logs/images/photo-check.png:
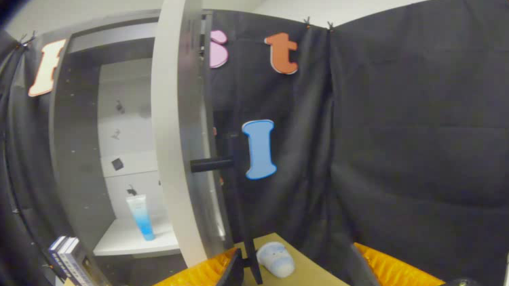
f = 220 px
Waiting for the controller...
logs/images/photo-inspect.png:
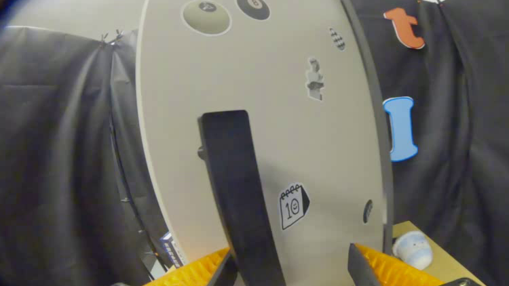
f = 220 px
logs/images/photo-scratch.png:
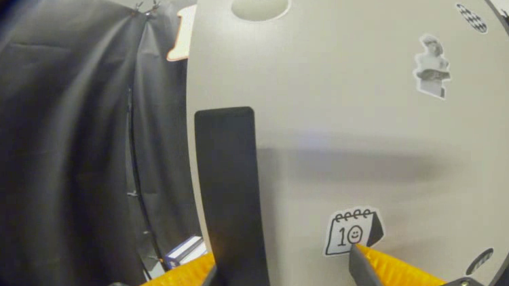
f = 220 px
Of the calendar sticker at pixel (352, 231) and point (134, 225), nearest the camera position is the calendar sticker at pixel (352, 231).
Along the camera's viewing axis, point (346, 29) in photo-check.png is 1.034 m out.
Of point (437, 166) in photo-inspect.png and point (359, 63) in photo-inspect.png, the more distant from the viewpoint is point (437, 166) in photo-inspect.png.
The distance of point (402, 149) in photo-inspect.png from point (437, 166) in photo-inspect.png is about 0.222 m.
